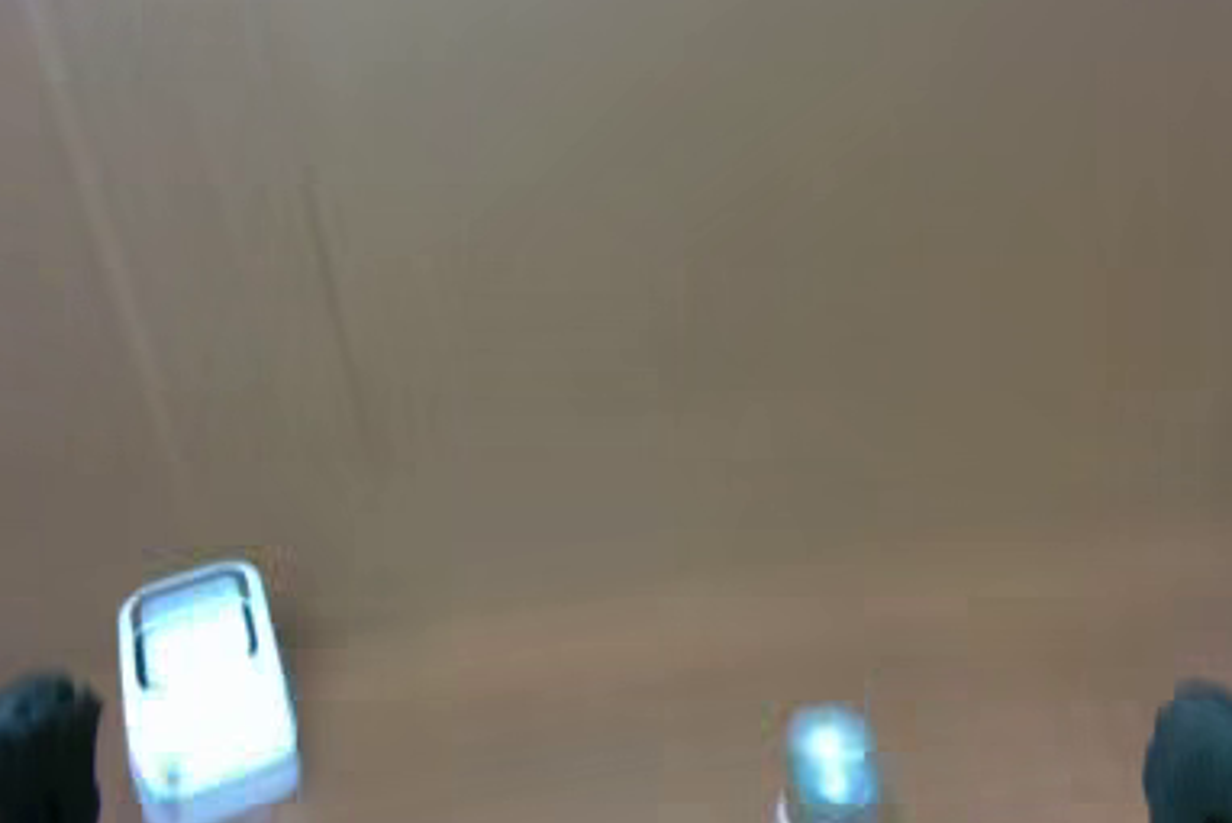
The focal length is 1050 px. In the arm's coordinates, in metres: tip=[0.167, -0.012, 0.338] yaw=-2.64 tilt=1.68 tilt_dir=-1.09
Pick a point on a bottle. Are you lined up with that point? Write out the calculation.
Bottle: pixel (827, 805)
Where the gripper would land, going straight down: below the picture
Error right in the picture ≈ 0.030 m
Error up in the picture ≈ 0.205 m
Picture right, in the arm's axes = (cos(yaw), sin(yaw)) = (cos(-2.64), sin(-2.64)) = (-0.877, -0.481)
Picture up, in the arm's axes = (-sin(yaw), cos(yaw)) = (0.481, -0.877)
Move = error right × picture right + error up × picture up = 0.030 × (-0.877, -0.481) + 0.205 × (0.481, -0.877) = (0.072, -0.194) m
Goal = tip + move = (0.167, -0.012) + (0.072, -0.194) = (0.239, -0.206) m
Distance to move = √(0.072² + (-0.194)²) = 0.207 m
Lined up (within 0.02 m)? 0.207 ≥ 0.02, so no
